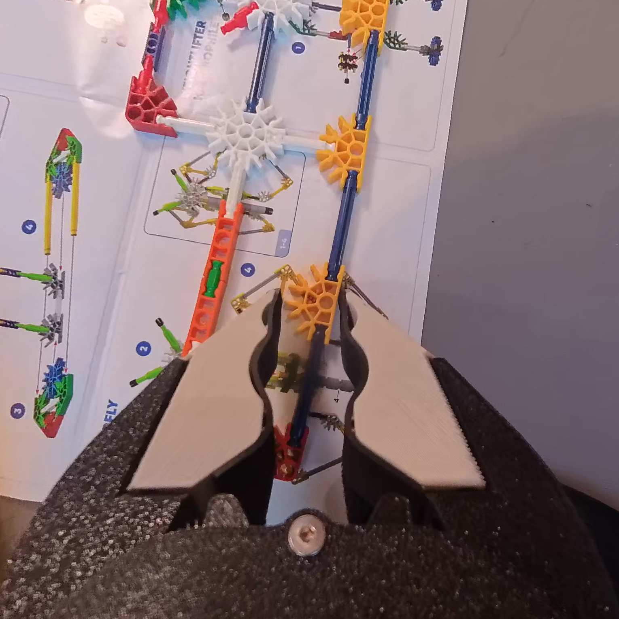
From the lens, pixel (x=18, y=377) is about 15.0 cm away.
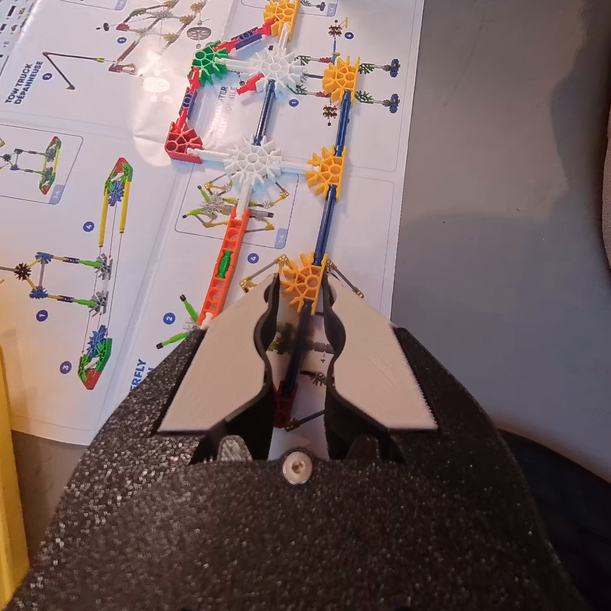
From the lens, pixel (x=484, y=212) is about 16.4 cm away.
